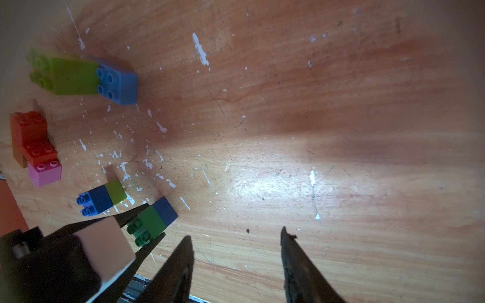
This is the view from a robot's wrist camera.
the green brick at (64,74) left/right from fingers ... 174 mm to the left
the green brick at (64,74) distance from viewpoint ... 169 mm
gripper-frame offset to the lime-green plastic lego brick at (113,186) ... 201 mm to the left, 87 mm down and 154 mm forward
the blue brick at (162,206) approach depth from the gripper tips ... 115 mm
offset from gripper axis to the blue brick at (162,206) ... 107 mm to the left and 88 mm down
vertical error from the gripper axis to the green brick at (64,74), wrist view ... 74 mm up
